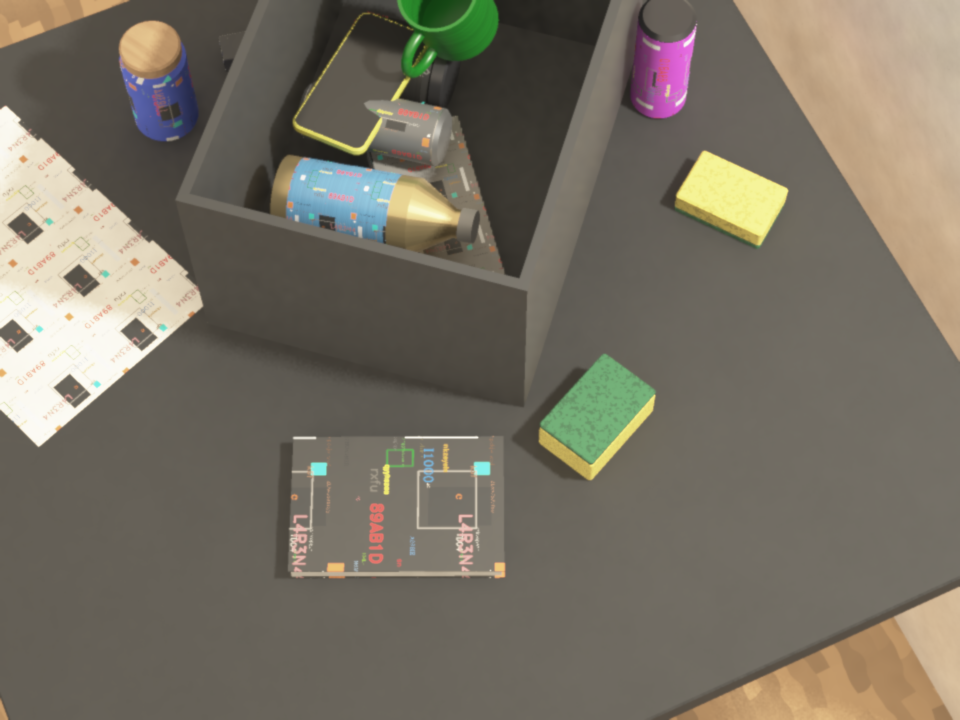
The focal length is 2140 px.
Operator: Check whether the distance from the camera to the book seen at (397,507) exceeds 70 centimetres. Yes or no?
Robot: Yes.
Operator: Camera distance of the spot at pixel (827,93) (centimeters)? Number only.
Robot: 219
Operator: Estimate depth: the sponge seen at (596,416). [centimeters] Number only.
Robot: 186
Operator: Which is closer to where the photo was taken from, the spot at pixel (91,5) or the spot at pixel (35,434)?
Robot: spot at pixel (35,434)
